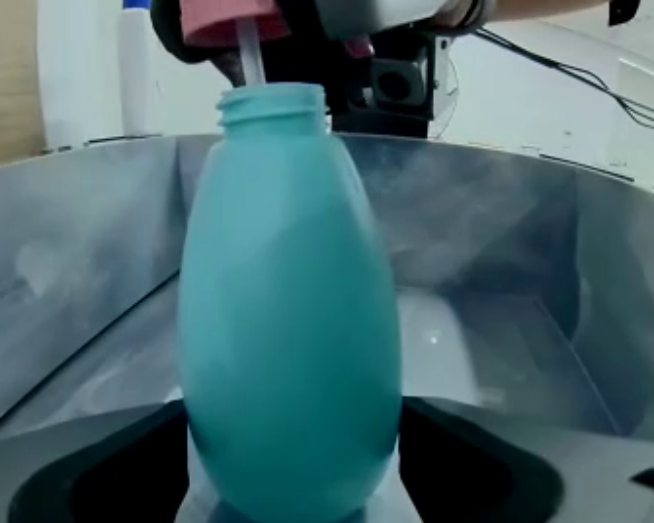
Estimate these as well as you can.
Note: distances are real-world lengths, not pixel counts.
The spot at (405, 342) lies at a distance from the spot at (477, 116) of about 351 cm.
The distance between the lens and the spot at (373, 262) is 7 cm.
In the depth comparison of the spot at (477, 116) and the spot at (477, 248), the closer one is the spot at (477, 248).
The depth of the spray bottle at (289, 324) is 6 cm.
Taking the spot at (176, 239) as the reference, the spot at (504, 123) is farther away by 260 cm.
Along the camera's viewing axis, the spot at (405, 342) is 20 cm out.
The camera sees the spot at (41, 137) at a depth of 20 cm.
